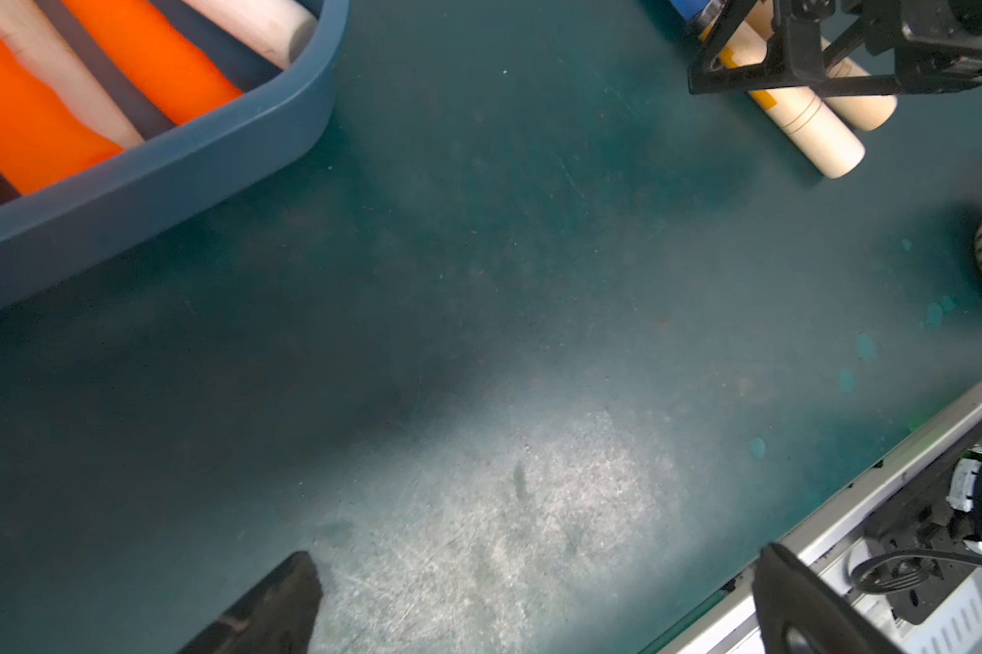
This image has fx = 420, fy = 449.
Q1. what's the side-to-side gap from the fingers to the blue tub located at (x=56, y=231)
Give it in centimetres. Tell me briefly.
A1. 13.7 cm to the left, roughly.

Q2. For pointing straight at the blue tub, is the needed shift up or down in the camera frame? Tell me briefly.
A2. Up, toward the blue tub.

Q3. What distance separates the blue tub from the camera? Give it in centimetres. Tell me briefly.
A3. Looks like 12.2 cm.

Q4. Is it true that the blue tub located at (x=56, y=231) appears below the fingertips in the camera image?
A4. No.

